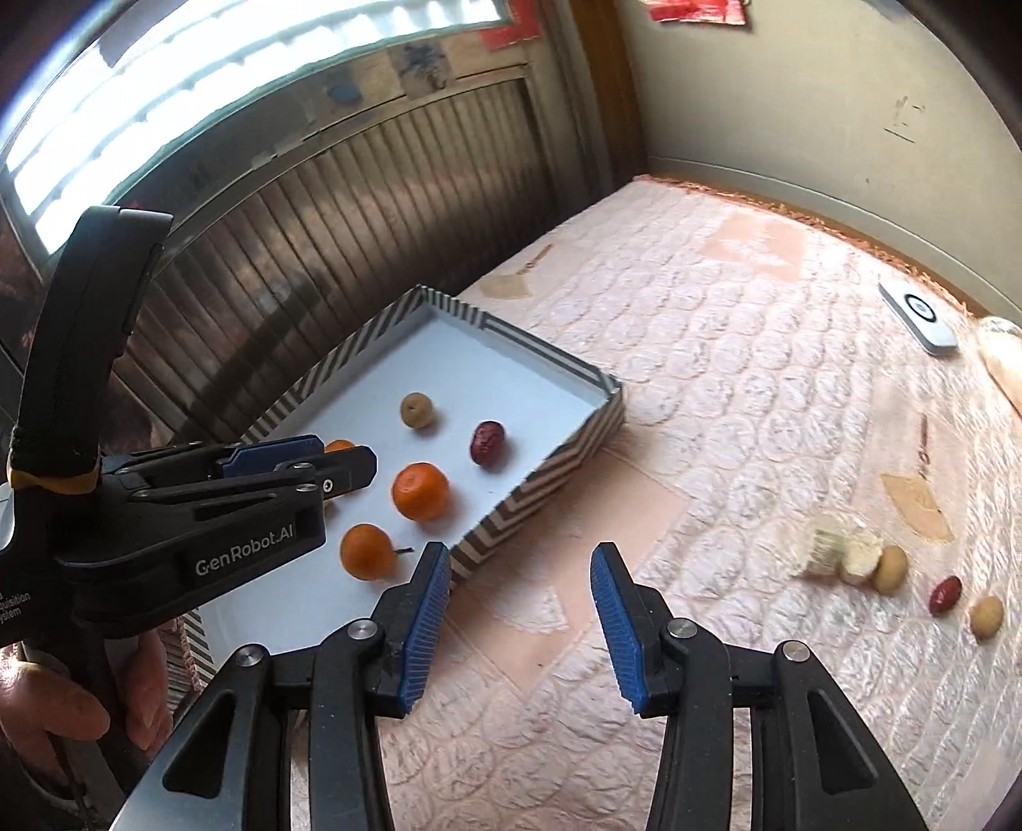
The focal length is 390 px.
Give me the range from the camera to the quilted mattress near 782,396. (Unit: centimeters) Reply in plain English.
21.5 cm from the camera.
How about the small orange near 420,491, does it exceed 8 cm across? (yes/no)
no
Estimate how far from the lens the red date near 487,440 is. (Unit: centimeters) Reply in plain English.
Somewhere near 23.0 cm.
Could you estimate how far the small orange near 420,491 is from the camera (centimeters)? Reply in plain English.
Its depth is about 21.3 cm.
